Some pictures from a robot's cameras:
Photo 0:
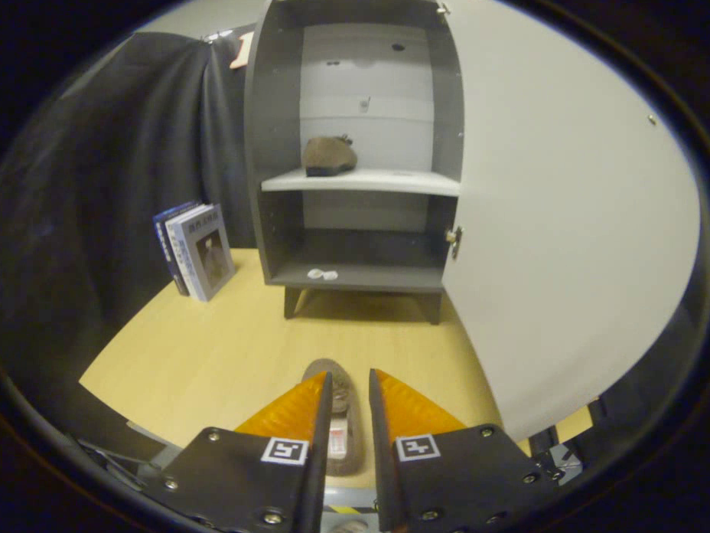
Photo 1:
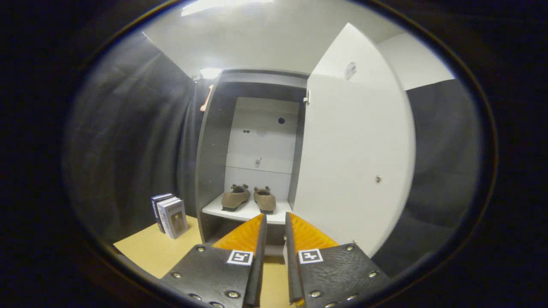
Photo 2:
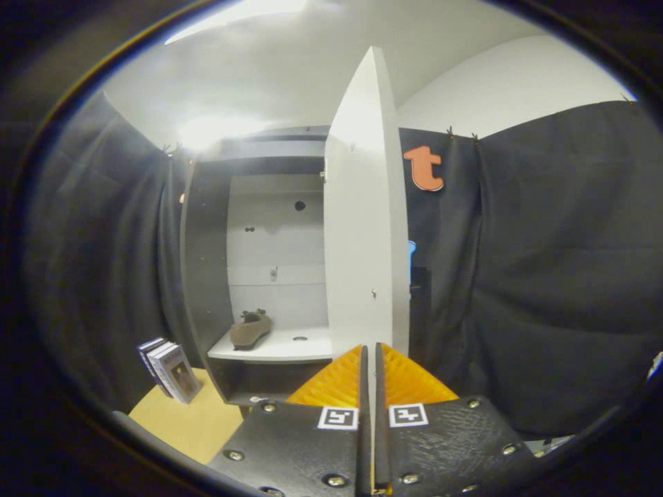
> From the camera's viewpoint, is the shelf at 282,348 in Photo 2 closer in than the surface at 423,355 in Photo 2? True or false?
True.
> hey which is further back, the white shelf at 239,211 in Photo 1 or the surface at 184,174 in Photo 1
The surface at 184,174 in Photo 1.
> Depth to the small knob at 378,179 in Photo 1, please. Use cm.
13.9 centimetres.
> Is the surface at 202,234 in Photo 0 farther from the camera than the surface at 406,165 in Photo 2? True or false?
False.
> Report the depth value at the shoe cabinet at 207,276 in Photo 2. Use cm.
59.7 centimetres.
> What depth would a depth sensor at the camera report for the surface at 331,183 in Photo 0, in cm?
38.1 centimetres.
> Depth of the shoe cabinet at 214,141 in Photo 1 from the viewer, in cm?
53.9 centimetres.
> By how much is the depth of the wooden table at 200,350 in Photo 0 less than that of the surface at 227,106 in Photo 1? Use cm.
17.0 centimetres.
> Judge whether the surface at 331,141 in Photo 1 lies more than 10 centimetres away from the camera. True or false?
True.
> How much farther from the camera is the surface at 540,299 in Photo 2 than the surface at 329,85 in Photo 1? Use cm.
29.2 centimetres.
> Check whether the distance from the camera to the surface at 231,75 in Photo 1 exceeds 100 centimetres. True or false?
False.
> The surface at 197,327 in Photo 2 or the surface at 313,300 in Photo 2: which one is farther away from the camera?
The surface at 313,300 in Photo 2.
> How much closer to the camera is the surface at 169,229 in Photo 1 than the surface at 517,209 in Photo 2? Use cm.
25.3 centimetres.
